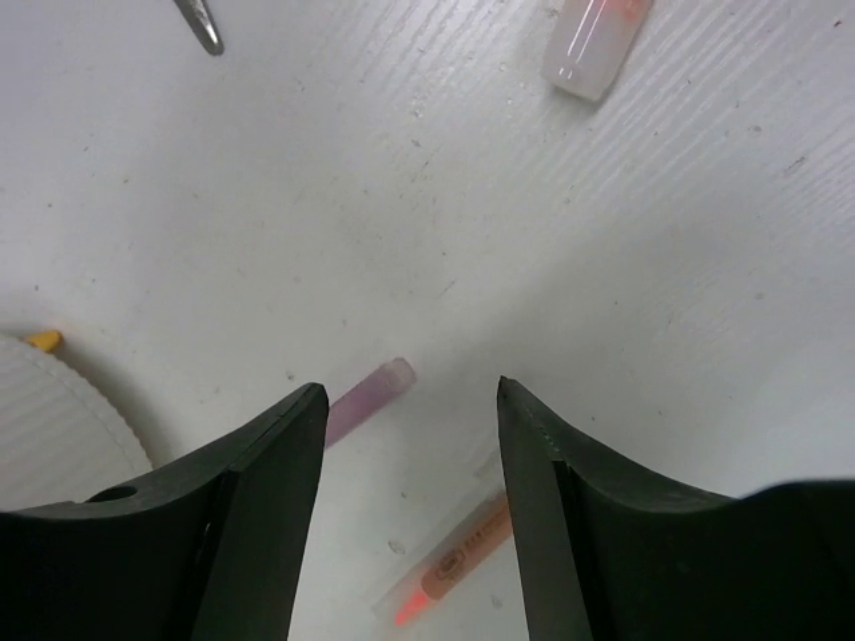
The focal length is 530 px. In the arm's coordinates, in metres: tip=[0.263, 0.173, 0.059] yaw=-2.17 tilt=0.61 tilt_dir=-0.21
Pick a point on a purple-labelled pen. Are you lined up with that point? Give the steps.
Purple-labelled pen: pixel (393, 377)
Spot straight below the gripper: (440, 351)
Error right in the image ≈ -0.018 m
Error up in the image ≈ -0.011 m
Image right, in the arm's axes = (cos(yaw), sin(yaw)) = (cos(-2.17), sin(-2.17)) = (-0.564, -0.826)
Image up, in the arm's axes = (-sin(yaw), cos(yaw)) = (0.826, -0.564)
Move = error right × image right + error up × image up = -0.018 × (-0.564, -0.826) + (-0.011) × (0.826, -0.564) = (0.001, 0.021) m
New position = tip + move = (0.263, 0.173) + (0.001, 0.021) = (0.264, 0.194) m
Length of the move = √(0.001² + 0.021²) = 0.021 m
Lined up (within 0.02 m)? 0.021 ≥ 0.02, so no
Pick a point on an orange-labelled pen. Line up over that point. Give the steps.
Orange-labelled pen: pixel (490, 530)
Spot straight below the gripper: (440, 351)
Error right in the image ≈ 0.018 m
Error up in the image ≈ -0.071 m
Image right, in the arm's axes = (cos(yaw), sin(yaw)) = (cos(-2.17), sin(-2.17)) = (-0.564, -0.826)
Image up, in the arm's axes = (-sin(yaw), cos(yaw)) = (0.826, -0.564)
Move = error right × image right + error up × image up = 0.018 × (-0.564, -0.826) + (-0.071) × (0.826, -0.564) = (-0.069, 0.025) m
New position = tip + move = (0.263, 0.173) + (-0.069, 0.025) = (0.194, 0.198) m
Length of the move = √((-0.069)² + 0.025²) = 0.073 m
Lined up to begin with (within 0.02 m)? 0.073 ≥ 0.02, so no
